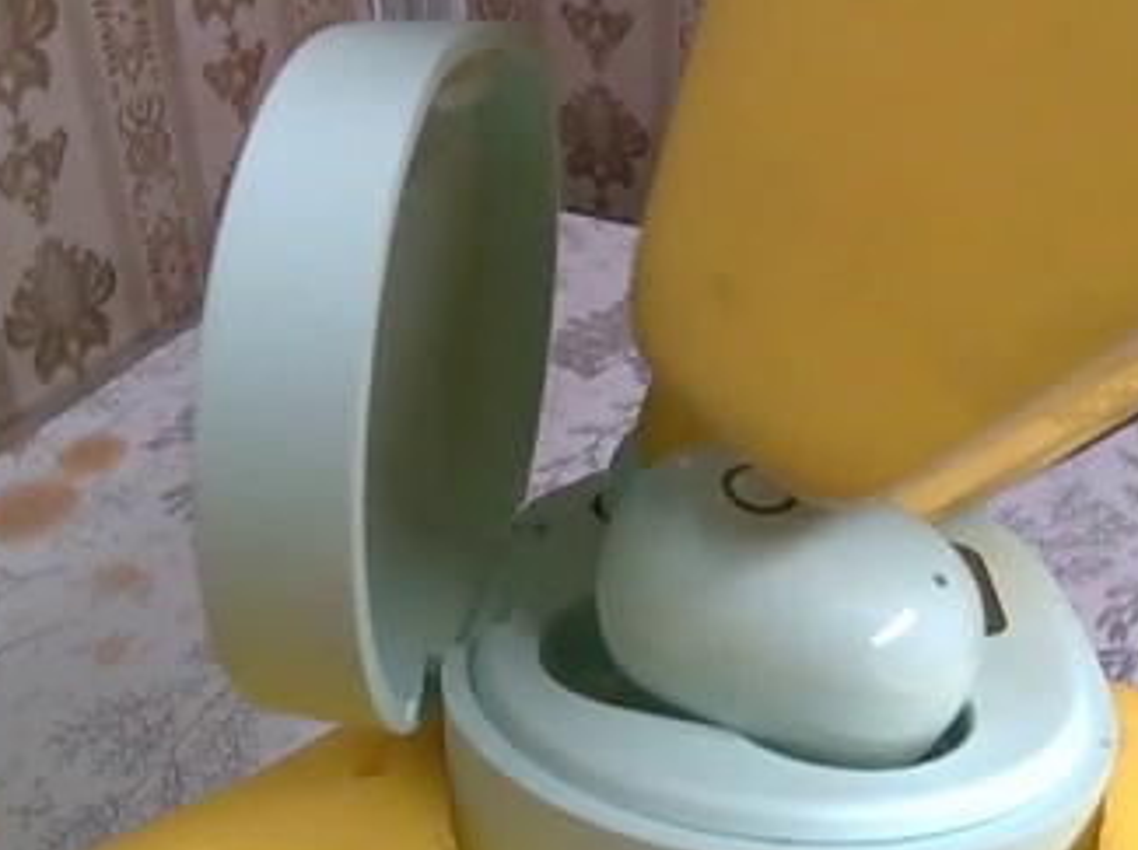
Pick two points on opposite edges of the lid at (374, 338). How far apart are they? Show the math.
True size: about 3.6 cm
Edges: (330, 718), (412, 23)
Size in pixels = sqrt((412 - 330)^2 + (718 - 23)^2) = 700 px
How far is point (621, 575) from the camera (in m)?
0.072
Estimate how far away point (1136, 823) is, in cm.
6.9
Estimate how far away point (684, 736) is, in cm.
6.7
